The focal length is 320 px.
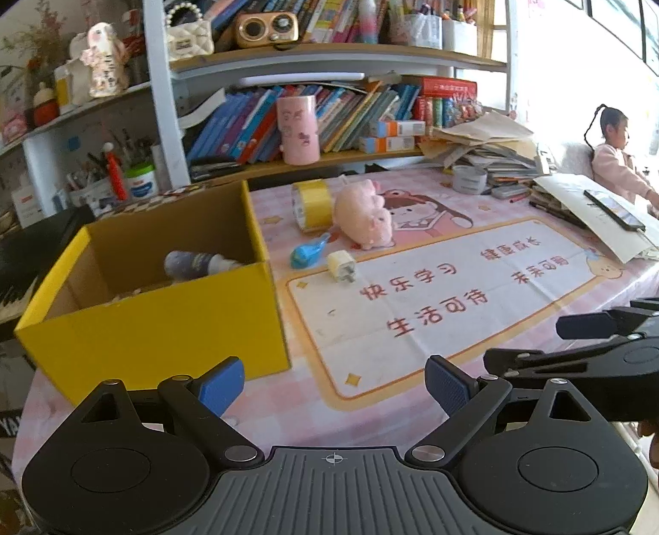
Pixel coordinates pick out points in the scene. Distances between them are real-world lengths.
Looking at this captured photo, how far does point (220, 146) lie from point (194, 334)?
1.988ft

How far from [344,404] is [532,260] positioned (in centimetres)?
35.0

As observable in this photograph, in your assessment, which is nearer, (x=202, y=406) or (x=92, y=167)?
(x=202, y=406)

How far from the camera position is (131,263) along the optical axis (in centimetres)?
37.5

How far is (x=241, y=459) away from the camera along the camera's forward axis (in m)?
0.056

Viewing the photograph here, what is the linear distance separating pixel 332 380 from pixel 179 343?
13.3 centimetres

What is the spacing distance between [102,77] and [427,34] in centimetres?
73.1

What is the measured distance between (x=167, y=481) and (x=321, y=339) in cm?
26.8

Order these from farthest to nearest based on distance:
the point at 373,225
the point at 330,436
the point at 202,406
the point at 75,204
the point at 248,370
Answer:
the point at 75,204, the point at 373,225, the point at 248,370, the point at 330,436, the point at 202,406

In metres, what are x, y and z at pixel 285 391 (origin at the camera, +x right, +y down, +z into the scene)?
(-0.039, 0.107, 0.260)

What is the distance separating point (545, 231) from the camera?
0.481m

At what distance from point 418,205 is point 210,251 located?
14.90 inches

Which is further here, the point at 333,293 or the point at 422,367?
the point at 333,293

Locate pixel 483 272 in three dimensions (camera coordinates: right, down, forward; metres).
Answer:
(0.202, 0.005, 0.388)

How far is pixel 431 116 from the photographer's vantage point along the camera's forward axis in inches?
32.79

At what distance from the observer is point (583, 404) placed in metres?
0.062

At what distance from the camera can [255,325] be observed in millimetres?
239

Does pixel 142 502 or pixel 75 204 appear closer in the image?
pixel 142 502

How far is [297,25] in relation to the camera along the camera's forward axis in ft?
1.947

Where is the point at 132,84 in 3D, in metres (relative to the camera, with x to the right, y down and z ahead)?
(-0.457, -0.430, 0.547)

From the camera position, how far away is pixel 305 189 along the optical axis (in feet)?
1.484

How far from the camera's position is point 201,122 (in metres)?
0.666

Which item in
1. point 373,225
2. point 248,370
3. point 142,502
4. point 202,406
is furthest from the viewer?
point 373,225
